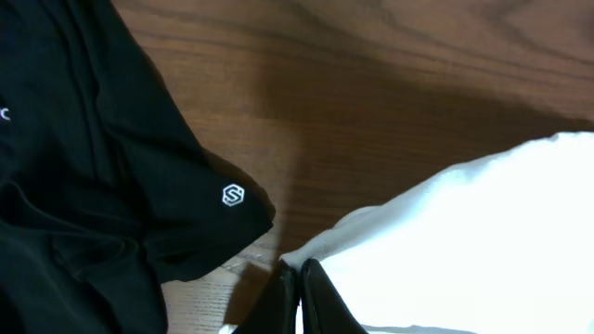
[request] Please compute the straight-line distance between the spot at pixel (165,321) and the spot at pixel (233,68). (Unit: inches)
[reply] 8.7 inches
[request] Give me the range from the camera to the spot at pixel (233,68). (Unit: inches)
[reply] 10.0 inches
[request] Which is closer: the spot at pixel (445,101), the spot at pixel (81,255)?
[reply] the spot at pixel (81,255)
[request] How far is it from the spot at pixel (225,240) over to the spot at pixel (445,101)? (Unit: inches)
[reply] 8.8 inches
[request] Tell me how far into the scene the spot at pixel (225,240) sits, measured from the camera. (Unit: inches)
[reply] 9.7 inches
[request] How far off is the spot at pixel (37,245) from the spot at pixel (81,255)? (Unit: inches)
[reply] 1.2 inches
